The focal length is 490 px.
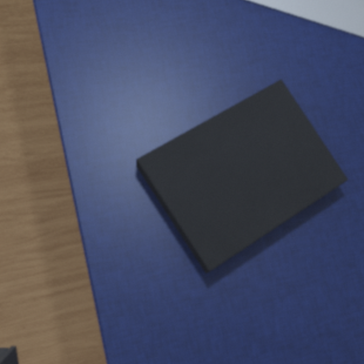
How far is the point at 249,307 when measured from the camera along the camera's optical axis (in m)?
0.398

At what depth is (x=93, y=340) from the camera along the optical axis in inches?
48.99

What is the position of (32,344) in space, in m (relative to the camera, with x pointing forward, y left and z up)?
(1.231, 0.356, -0.394)

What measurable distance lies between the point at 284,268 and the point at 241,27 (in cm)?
22.3

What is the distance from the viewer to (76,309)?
1.260 meters

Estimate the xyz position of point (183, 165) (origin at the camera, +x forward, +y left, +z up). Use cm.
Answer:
(39.9, -0.2, 1.2)

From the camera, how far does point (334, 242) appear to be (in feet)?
1.370

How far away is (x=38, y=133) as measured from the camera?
4.480 feet

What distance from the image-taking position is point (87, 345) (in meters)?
1.240

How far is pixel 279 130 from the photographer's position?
415mm

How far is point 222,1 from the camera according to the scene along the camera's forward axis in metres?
0.466

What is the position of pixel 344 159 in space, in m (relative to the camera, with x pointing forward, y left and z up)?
(0.438, -0.149, 0.021)

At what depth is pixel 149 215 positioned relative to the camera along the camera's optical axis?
410 mm
